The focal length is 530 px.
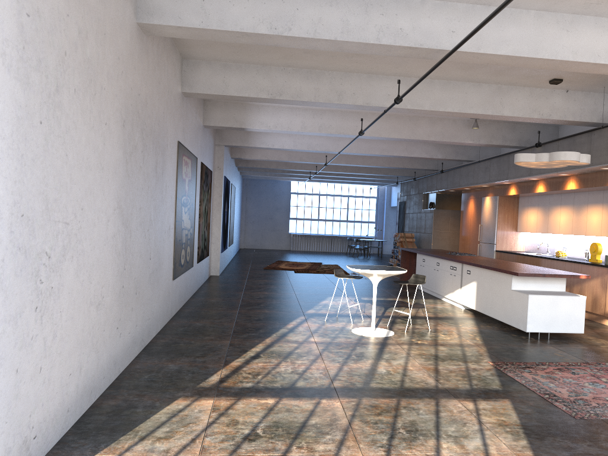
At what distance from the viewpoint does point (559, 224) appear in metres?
11.7

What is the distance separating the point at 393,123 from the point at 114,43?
25.3 ft

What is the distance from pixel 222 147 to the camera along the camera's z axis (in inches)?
549

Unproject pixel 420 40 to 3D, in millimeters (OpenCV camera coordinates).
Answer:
(986, -2103, 5545)

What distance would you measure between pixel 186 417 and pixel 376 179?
18.8 meters

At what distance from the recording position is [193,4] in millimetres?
5261

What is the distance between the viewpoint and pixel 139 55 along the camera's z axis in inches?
211

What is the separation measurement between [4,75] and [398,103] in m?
5.52

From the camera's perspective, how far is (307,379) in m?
5.27

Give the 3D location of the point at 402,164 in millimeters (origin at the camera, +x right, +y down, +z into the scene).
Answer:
(2506, -2471, 17381)

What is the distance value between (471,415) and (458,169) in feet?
37.8

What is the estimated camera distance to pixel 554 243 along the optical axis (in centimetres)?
1229

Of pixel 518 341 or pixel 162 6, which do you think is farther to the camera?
pixel 518 341

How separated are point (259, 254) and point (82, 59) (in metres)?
19.3

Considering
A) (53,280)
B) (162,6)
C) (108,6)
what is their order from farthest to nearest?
1. (162,6)
2. (108,6)
3. (53,280)

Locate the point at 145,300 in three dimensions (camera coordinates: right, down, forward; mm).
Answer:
(-2121, 719, 6176)

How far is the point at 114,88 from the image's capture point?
455 centimetres

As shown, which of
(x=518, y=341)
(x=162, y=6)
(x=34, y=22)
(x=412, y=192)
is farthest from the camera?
(x=412, y=192)

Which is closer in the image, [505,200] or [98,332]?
[98,332]

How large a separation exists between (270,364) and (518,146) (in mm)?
8545

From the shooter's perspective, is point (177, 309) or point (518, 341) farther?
point (177, 309)

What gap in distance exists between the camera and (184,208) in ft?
28.9

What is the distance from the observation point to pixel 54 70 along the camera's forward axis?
3.27m
